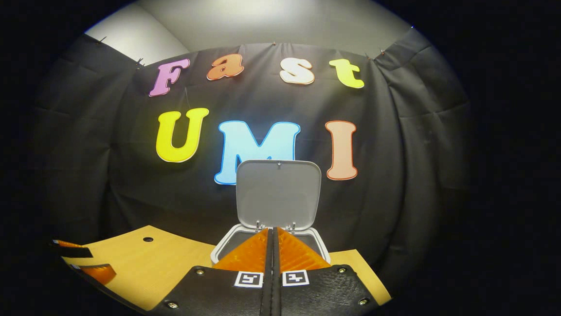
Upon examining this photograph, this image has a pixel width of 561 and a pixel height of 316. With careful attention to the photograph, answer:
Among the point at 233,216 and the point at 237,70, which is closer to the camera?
the point at 233,216

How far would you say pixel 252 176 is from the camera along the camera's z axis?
0.351m

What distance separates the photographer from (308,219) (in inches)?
14.51

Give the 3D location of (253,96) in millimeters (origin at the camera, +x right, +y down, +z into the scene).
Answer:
(-126, -339, 690)

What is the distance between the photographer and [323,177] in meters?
0.657

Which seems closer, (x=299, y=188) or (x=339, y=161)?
(x=299, y=188)

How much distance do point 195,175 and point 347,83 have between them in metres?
0.951

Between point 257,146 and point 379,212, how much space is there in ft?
2.354

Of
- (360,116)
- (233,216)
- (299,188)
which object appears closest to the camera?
(299,188)

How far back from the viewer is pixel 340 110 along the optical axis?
0.698m

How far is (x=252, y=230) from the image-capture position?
1.137 ft

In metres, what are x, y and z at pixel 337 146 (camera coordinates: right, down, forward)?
(0.261, -0.059, 0.673)

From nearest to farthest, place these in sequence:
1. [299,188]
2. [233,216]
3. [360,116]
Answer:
[299,188], [233,216], [360,116]

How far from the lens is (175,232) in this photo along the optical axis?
584 millimetres

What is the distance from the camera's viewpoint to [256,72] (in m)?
0.712

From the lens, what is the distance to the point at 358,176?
0.668 metres

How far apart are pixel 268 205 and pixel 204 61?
3.342 feet

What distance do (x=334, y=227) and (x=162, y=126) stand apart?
41.09 inches

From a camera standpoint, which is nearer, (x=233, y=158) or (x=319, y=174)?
(x=319, y=174)

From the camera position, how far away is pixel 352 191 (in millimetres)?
658

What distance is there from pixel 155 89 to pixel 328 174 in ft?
3.879

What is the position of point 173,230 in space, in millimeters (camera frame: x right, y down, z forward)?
(-551, 426, 584)

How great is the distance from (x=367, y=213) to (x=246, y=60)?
1.150 m
